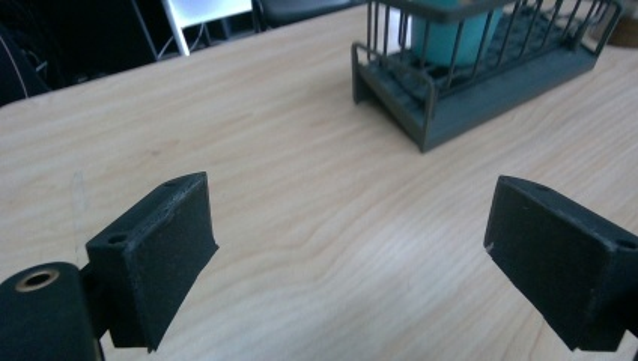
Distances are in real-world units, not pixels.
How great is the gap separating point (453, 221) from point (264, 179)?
13.5 centimetres

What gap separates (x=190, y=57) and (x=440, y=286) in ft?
1.349

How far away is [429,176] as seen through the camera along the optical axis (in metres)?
0.235

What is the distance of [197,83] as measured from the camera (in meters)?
0.372

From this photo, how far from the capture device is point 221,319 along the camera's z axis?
0.171 metres

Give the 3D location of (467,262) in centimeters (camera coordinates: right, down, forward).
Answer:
(8.4, 4.6, 18.4)

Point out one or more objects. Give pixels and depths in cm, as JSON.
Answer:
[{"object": "basket", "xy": [468, 98], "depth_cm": 27.1}]

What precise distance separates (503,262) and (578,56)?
33.4cm

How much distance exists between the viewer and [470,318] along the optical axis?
162 mm

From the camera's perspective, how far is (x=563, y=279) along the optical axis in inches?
2.78

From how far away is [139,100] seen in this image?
0.355 m

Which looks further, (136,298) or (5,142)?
(5,142)

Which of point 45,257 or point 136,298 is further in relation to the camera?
point 45,257

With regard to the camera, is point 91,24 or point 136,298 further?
point 91,24

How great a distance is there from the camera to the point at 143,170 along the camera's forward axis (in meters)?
0.265

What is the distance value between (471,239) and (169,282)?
17.4 centimetres

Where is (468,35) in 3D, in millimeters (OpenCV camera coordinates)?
(108, -105, 234)

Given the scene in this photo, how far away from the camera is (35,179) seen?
269mm
